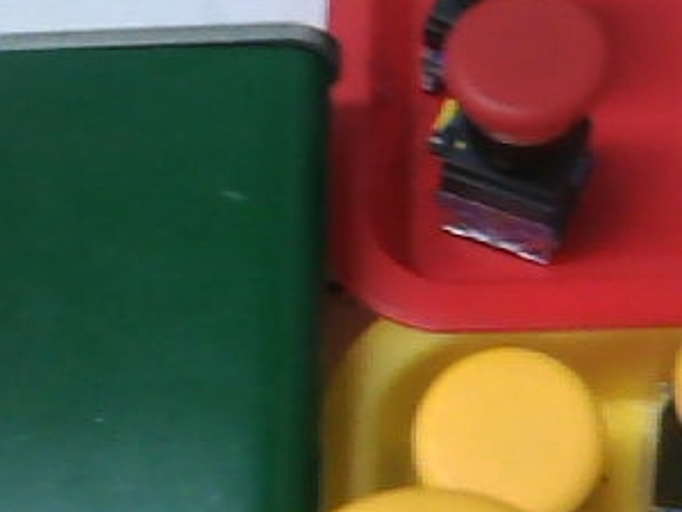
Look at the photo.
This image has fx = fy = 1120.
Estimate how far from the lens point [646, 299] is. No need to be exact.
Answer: 27 cm
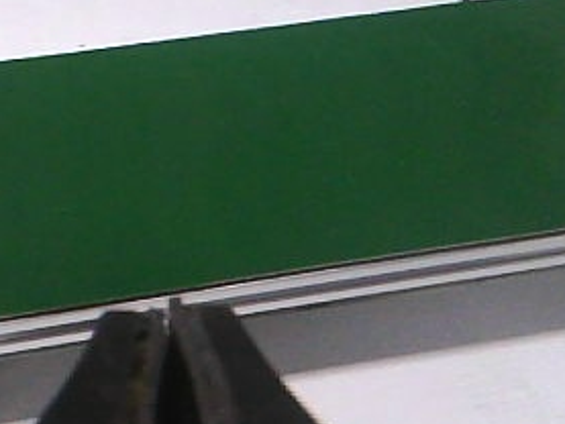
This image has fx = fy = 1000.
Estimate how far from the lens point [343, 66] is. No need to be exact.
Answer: 47 cm
